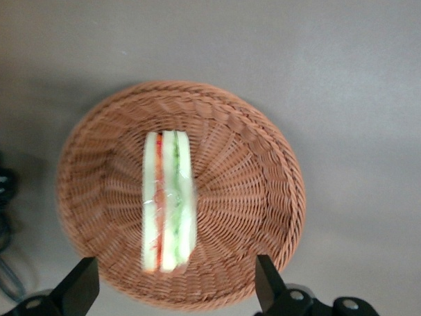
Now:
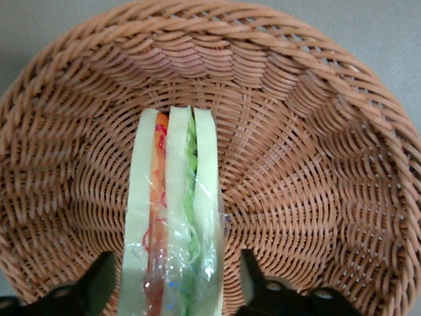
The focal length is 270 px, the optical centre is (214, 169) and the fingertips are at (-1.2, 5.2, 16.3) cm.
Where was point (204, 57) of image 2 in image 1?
[179, 104]
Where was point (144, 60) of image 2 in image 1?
[148, 107]
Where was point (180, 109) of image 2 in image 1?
[168, 132]
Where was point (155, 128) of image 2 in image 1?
[155, 142]
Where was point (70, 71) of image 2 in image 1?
[109, 116]
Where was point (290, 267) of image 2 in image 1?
[240, 223]
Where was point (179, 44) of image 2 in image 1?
[166, 100]
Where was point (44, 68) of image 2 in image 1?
[95, 115]
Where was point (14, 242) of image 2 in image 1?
[74, 213]
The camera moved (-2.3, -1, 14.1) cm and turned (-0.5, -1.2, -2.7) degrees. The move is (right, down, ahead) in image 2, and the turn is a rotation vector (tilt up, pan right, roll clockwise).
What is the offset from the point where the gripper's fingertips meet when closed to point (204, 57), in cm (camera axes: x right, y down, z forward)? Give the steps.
Same point in image 1: (179, 104)
Lens distortion: small
Corrected for the turn = (179, 104) rotated by (0.5, 1.2, 2.7) degrees = (188, 100)
Parallax in y = 100 − 57 = 43 px
Pixels from centre = 100 − 169 = -69 px
Depth = (focal length × move down − pixels from centre × move ahead) ÷ parallax = (270 × (-1) − (-69) × 14.1) ÷ 43 = (-270 − (-972.9)) ÷ 43 = 702.9 ÷ 43 = 16.3 cm
Right of the camera = (x − centre x) × depth ÷ focal length = (204 − 214) × 16.3 ÷ 270 = -0.6 cm
Down from the camera = (y − centre y) × depth ÷ focal length = (57 − 169) × 16.3 ÷ 270 = -6.8 cm
From the fingertips = (right, down, depth) − fingertips = (-0.6, -6.8, 16.3) − (-1.2, 5.2, 16.3) = (0.6, -12.0, 0.0) cm
Between the fingers? no
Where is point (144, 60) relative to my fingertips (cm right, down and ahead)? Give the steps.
Same point in image 1: (148, 107)
Lens distortion: small
Corrected for the turn = (148, 107) rotated by (0.5, 1.2, 2.7) degrees = (157, 102)
Parallax in y = 102 − 60 = 42 px
Pixels from centre = 102 − 169 = -67 px
Depth = (focal length × move down − pixels from centre × move ahead) ÷ parallax = (270 × (-1) − (-67) × 14.1) ÷ 42 = (-270 − (-944.7)) ÷ 42 = 674.7 ÷ 42 = 16.1 cm
Right of the camera = (x − centre x) × depth ÷ focal length = (144 − 214) × 16.1 ÷ 270 = -4.2 cm
Down from the camera = (y − centre y) × depth ÷ focal length = (60 − 169) × 16.1 ÷ 270 = -6.5 cm
From the fingertips = (right, down, depth) − fingertips = (-4.2, -6.5, 16.1) − (-1.2, 5.2, 16.3) = (-3.0, -11.7, -0.2) cm
Between the fingers? no
